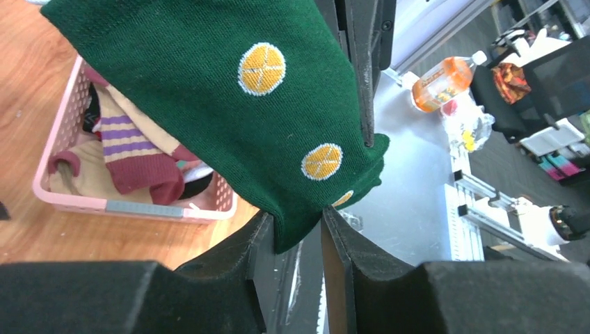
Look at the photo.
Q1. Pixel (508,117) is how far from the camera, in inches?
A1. 83.5 inches.

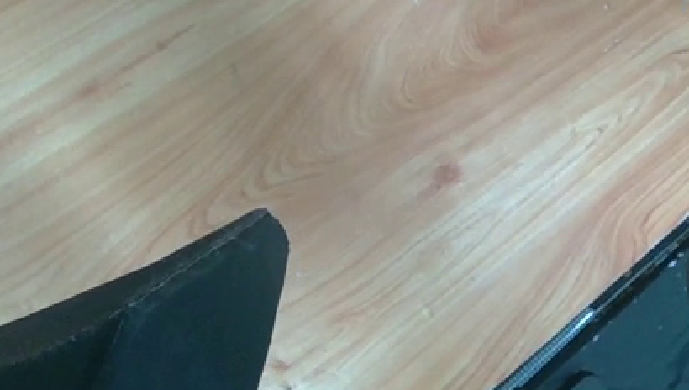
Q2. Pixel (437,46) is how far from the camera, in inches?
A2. 15.5 inches.

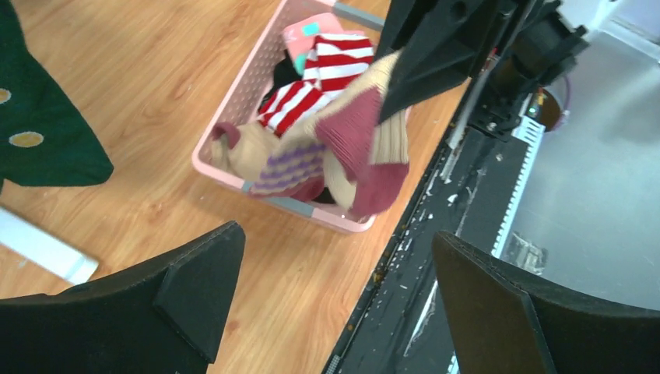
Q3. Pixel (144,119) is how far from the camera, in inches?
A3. 17.8 inches.

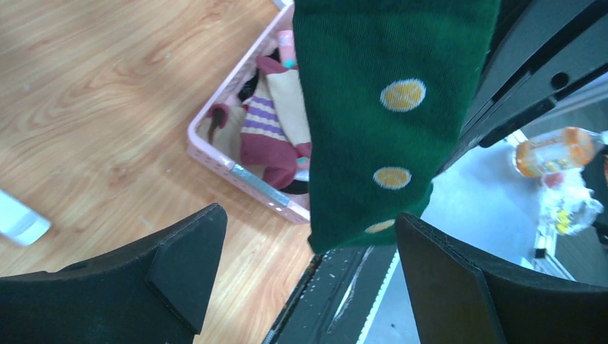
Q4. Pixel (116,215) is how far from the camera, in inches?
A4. 14.1 inches.

